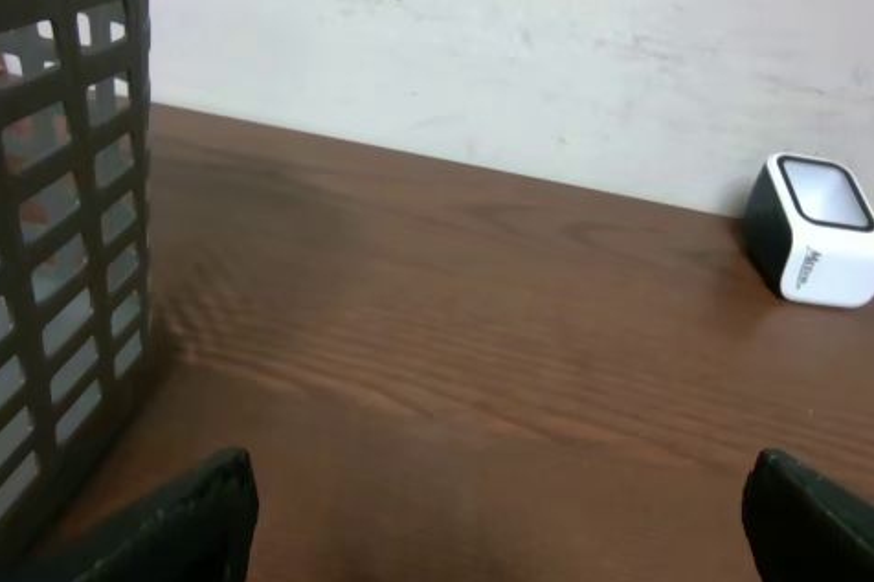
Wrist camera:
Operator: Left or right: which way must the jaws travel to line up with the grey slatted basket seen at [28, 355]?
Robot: left
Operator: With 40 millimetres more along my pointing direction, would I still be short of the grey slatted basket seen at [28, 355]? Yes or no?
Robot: yes
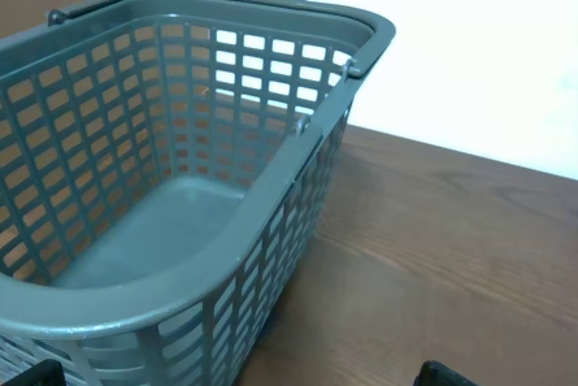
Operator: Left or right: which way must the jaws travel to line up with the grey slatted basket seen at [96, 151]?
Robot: left
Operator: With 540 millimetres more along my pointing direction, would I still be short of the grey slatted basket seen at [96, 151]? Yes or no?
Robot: no
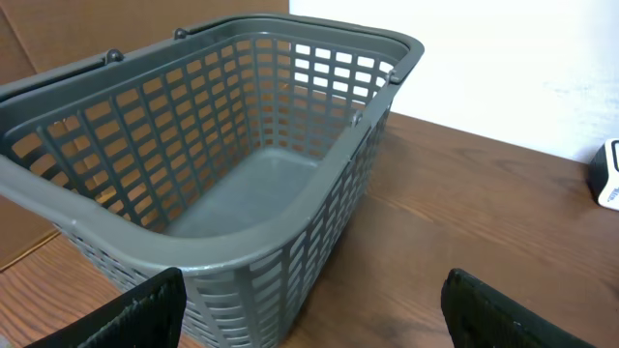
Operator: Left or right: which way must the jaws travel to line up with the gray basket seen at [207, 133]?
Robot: left
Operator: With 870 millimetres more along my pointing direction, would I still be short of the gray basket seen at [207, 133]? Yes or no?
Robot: no
